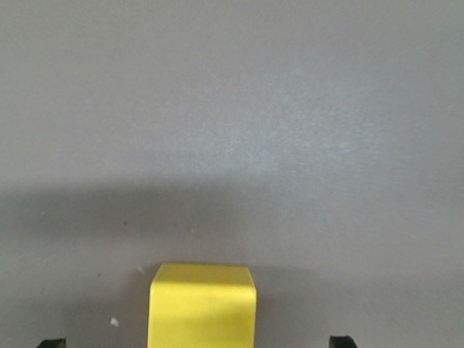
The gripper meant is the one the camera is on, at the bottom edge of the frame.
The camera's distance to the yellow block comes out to 0.209 metres.
